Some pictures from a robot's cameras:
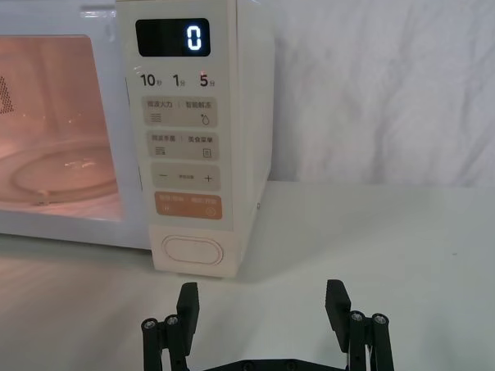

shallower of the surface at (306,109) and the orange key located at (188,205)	orange key located at (188,205)
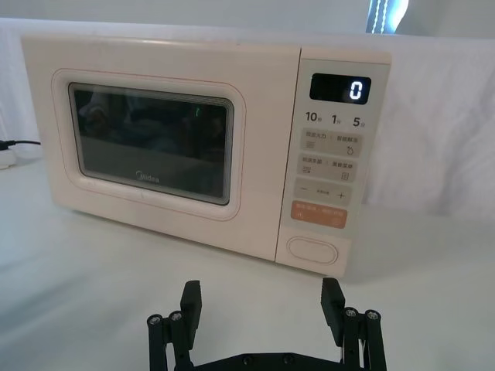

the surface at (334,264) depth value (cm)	34.7
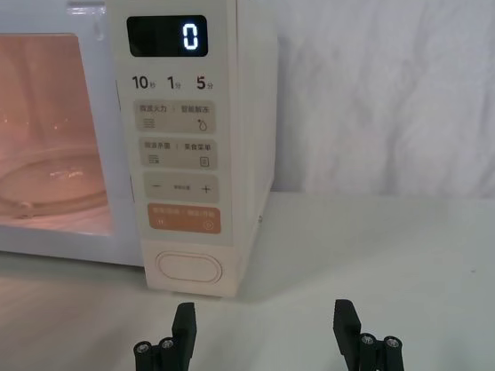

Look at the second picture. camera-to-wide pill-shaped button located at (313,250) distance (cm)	34.8
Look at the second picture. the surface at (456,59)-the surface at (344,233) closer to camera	surface at (344,233)
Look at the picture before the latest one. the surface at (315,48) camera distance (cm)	27.9
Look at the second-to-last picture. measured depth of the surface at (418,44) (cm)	53.9
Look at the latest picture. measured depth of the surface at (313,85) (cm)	55.2
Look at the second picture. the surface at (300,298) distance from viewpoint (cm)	33.5
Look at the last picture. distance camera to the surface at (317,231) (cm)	42.7
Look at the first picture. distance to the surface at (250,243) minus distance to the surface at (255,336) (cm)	11.8
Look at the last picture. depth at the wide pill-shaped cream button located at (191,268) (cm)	29.2
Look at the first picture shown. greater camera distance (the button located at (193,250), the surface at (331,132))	surface at (331,132)
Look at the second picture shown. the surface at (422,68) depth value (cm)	54.9
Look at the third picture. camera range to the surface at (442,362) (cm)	25.3
